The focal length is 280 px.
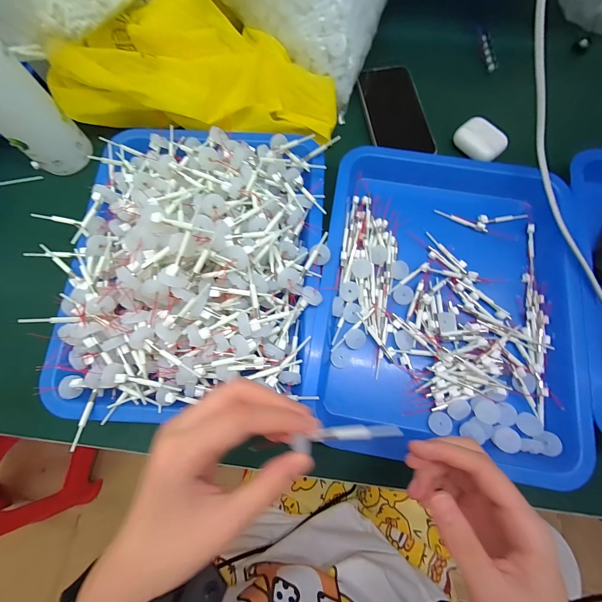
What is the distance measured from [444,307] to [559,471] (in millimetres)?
174

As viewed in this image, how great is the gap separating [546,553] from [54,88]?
624 mm

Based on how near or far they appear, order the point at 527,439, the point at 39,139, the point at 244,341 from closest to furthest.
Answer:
1. the point at 244,341
2. the point at 527,439
3. the point at 39,139

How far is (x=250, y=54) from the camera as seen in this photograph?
1.080 feet

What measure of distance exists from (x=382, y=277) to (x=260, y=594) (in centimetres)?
33.8

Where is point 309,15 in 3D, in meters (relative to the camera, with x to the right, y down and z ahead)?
(0.010, -0.323, 0.322)

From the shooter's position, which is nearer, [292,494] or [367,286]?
[367,286]

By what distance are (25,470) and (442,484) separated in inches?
51.71

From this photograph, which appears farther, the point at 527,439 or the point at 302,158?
the point at 302,158

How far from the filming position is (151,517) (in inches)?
5.87

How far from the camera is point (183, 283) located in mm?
237

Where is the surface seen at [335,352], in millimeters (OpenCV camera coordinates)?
(36, 54, 298)

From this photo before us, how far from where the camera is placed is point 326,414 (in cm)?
28.1

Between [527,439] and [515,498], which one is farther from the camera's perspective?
[527,439]

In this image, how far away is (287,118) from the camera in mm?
367

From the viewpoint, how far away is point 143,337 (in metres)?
0.24

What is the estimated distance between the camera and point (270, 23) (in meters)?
0.34

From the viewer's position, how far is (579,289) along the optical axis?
0.28 metres

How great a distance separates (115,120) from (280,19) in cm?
23.7

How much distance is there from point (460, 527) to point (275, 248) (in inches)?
9.68

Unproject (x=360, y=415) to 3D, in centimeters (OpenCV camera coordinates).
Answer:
(5.9, 11.3, 28.1)

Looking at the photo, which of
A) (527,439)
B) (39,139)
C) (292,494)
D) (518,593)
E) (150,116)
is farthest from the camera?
(292,494)

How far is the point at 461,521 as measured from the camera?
0.530ft
